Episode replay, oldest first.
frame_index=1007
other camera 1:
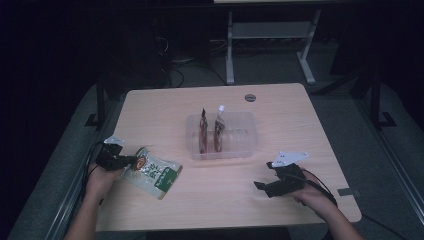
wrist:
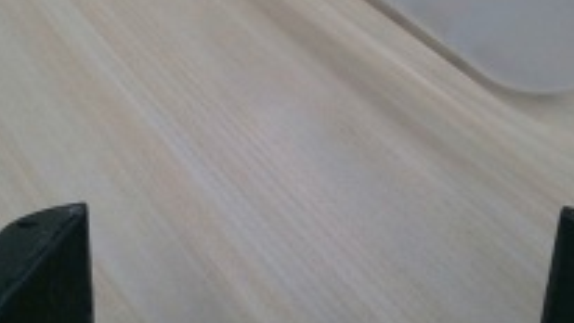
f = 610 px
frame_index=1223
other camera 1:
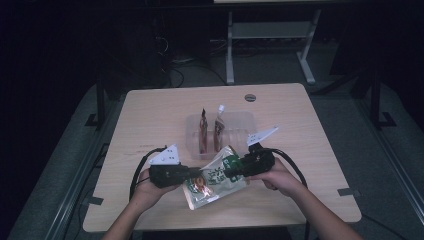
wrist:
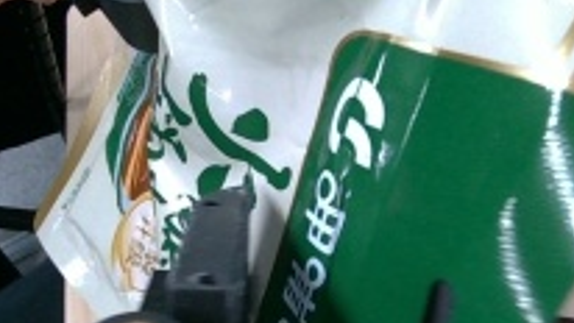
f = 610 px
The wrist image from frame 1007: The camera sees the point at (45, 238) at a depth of 81mm.
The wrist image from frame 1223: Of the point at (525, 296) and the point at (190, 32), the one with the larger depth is the point at (190, 32).
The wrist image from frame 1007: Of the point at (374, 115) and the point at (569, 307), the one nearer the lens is the point at (569, 307).
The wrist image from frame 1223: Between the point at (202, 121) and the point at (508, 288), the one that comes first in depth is the point at (508, 288).
